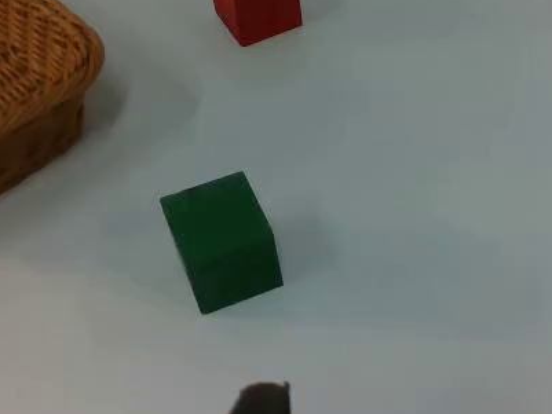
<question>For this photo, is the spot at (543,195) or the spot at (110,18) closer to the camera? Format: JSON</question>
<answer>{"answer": "spot at (543,195)"}</answer>
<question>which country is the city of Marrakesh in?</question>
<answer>Marrakesh is in Morocco.</answer>
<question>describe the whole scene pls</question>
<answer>A pale, smooth surface fills most of the view, with a dark green block resting near the middle. A red block is partly cut off at the top, and a brown woven basket pokes in from the upper left. A dark, blurry tip shows at the bottom edge, probably part of the gripper.</answer>
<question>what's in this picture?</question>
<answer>A green block and part of a red block sit on a pale surface, with a woven basket at the left edge.</answer>
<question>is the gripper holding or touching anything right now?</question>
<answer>nothing that I can see</answer>
